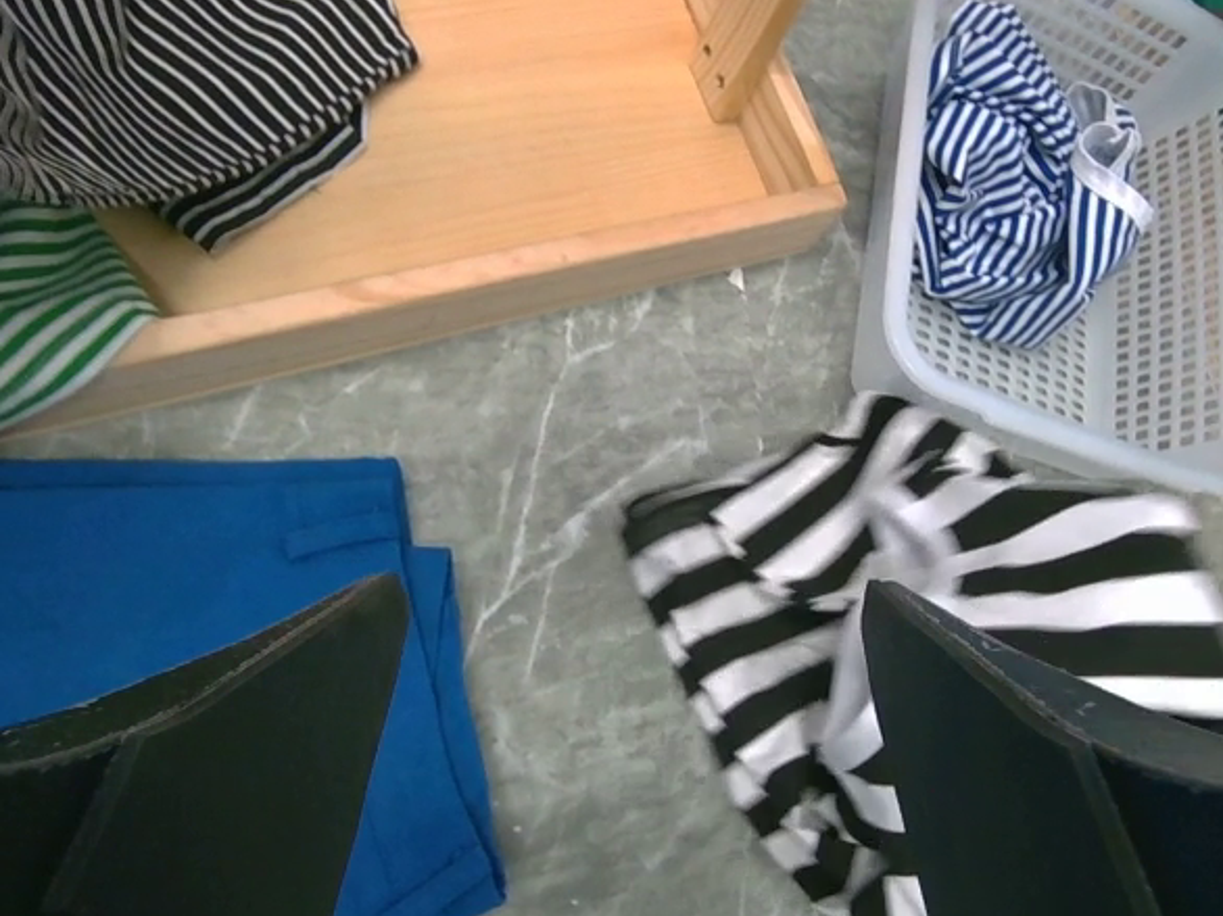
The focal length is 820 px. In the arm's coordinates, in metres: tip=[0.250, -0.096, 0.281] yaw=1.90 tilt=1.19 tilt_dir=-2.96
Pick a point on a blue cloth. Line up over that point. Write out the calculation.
Blue cloth: pixel (140, 566)
Where the gripper would land: (467, 678)
Offset right in the image: about -0.137 m
Offset up in the image: about 0.041 m
Image right, in the arm's axes = (cos(yaw), sin(yaw)) = (cos(1.90), sin(1.90)) = (-0.323, 0.946)
Image up, in the arm's axes = (-sin(yaw), cos(yaw)) = (-0.946, -0.323)
Move = offset right * image right + offset up * image up = -0.137 * (-0.323, 0.946) + 0.041 * (-0.946, -0.323) = (0.005, -0.143) m
New position = tip + move = (0.250, -0.096) + (0.005, -0.143) = (0.255, -0.239) m
Distance to move = sqrt(0.005^2 + (-0.143)^2) = 0.143 m
Lined up already (within 0.02 m)? 0.143 >= 0.02, so no
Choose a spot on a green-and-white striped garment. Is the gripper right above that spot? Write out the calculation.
Green-and-white striped garment: pixel (72, 299)
Where the gripper would land: (467, 678)
Offset right in the image: about -0.174 m
Offset up in the image: about 0.143 m
Image right, in the arm's axes = (cos(yaw), sin(yaw)) = (cos(1.90), sin(1.90)) = (-0.323, 0.946)
Image up, in the arm's axes = (-sin(yaw), cos(yaw)) = (-0.946, -0.323)
Move = offset right * image right + offset up * image up = -0.174 * (-0.323, 0.946) + 0.143 * (-0.946, -0.323) = (-0.079, -0.211) m
New position = tip + move = (0.250, -0.096) + (-0.079, -0.211) = (0.171, -0.307) m
Distance to move = sqrt((-0.079)^2 + (-0.211)^2) = 0.225 m
Lined up (within 0.02 m)? 0.225 >= 0.02, so no
